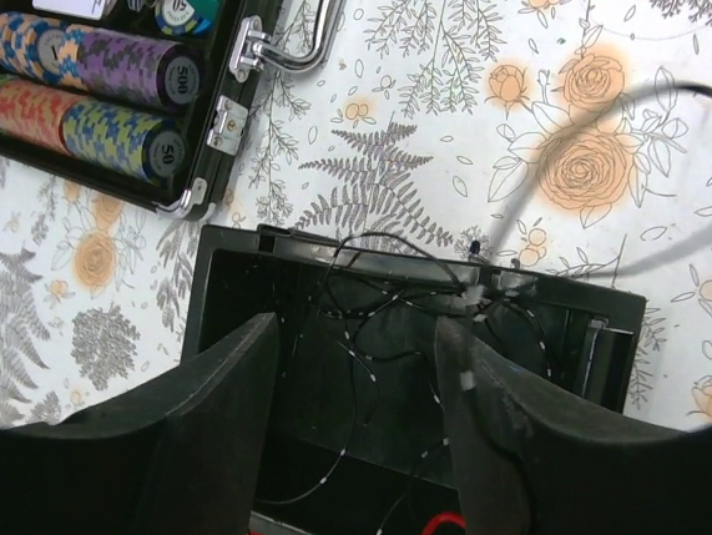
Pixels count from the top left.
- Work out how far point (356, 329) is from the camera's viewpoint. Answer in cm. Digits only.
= 26.3
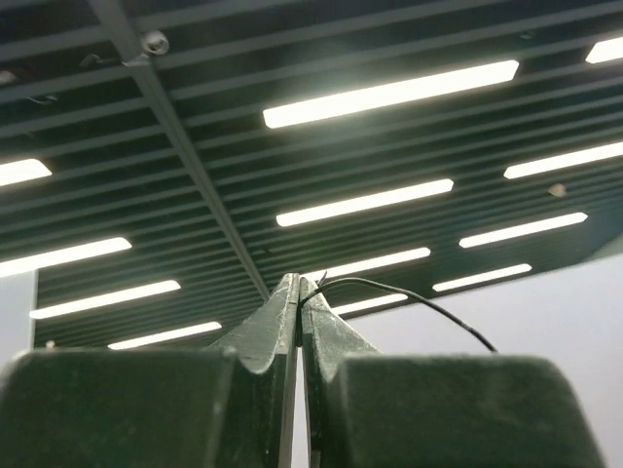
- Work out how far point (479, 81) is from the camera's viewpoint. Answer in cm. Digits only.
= 169.9
